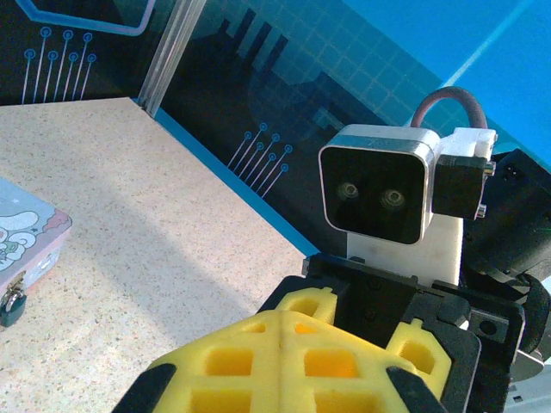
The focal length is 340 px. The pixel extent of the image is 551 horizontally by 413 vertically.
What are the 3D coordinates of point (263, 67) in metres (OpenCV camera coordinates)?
(-0.024, -0.284, 0.686)

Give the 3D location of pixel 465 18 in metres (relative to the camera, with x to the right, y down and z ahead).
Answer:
(0.303, -0.299, 0.528)

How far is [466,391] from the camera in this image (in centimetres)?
9.8

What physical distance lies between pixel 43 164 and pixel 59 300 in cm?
23.1

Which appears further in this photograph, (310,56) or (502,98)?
(310,56)

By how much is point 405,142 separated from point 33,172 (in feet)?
1.756

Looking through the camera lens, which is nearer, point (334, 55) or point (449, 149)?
point (449, 149)

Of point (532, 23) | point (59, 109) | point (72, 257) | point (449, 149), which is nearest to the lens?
point (449, 149)

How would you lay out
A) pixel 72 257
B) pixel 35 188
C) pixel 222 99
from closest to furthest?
pixel 72 257 < pixel 35 188 < pixel 222 99

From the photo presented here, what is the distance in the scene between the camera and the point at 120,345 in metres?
0.382

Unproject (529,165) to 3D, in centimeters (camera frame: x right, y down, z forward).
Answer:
(13.5, -2.1, 17.6)

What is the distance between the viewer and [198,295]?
48.9cm

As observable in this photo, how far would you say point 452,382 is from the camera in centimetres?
10.0

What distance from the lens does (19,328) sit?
34.0cm

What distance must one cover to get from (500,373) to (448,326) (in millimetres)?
39

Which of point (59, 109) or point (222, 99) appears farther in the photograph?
point (222, 99)

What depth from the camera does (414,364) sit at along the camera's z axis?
4.49 inches

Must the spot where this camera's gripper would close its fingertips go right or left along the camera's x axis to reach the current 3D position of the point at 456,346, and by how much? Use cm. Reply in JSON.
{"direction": "right", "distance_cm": 5.9}

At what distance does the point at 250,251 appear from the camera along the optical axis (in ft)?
2.036

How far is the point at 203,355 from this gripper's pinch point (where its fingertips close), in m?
0.030

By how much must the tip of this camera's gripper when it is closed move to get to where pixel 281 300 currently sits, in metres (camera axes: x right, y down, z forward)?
(0.001, 0.005, 0.044)

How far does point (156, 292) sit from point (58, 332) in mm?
124

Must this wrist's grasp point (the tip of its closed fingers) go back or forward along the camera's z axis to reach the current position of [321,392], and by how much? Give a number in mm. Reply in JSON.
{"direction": "back", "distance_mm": 36}

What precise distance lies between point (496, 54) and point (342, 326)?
0.575m

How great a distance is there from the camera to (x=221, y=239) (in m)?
0.600

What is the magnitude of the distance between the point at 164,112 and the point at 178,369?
0.845m

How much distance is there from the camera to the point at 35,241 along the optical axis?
0.334 metres
